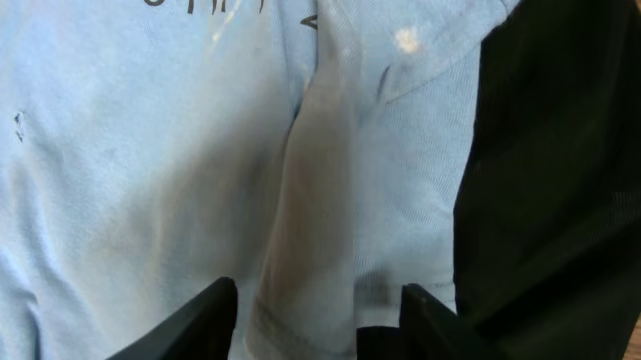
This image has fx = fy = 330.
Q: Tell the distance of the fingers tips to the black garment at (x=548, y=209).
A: 3.7 inches
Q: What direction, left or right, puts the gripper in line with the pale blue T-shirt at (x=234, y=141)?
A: left
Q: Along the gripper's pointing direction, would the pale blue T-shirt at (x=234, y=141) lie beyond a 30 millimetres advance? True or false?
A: true
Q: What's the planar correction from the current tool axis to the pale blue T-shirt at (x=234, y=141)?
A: left by 1.2 inches and up by 1.3 inches
